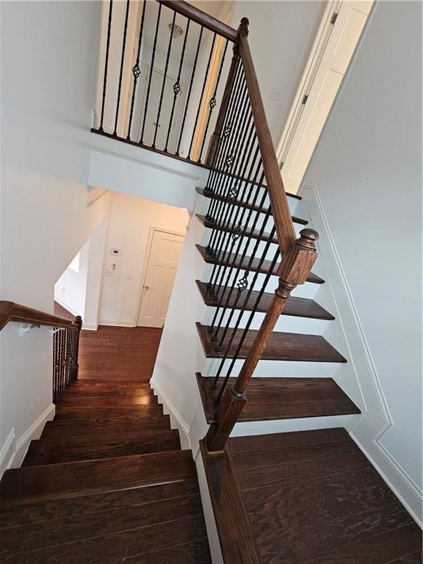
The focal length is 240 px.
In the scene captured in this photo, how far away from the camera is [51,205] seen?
1.25m

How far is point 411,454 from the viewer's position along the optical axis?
118 centimetres

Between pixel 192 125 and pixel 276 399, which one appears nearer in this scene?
pixel 276 399

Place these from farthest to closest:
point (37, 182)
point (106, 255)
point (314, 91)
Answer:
point (106, 255) → point (314, 91) → point (37, 182)

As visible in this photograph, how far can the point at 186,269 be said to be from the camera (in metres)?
2.01

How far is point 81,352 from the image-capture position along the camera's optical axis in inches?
157

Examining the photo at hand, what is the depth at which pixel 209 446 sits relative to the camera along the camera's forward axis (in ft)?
3.76

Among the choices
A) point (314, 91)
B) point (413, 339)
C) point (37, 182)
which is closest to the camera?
point (37, 182)

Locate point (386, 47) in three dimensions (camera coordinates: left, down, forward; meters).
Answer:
(-1.14, -1.52, 1.54)

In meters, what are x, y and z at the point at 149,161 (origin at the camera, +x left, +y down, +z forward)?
(0.49, -0.95, 1.88)

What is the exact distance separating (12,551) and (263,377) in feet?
4.12

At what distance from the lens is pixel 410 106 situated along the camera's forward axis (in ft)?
4.59

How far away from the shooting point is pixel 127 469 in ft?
3.87

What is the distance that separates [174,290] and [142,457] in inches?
54.0

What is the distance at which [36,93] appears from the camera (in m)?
0.93

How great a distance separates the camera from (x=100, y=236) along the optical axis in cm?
379

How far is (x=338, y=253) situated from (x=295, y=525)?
1544 millimetres

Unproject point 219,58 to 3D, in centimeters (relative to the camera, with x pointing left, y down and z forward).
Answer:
(-11, -330, 351)

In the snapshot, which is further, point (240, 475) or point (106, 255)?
point (106, 255)

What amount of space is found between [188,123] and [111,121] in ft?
6.86

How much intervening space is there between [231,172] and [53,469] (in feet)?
6.31

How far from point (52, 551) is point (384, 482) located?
4.99ft
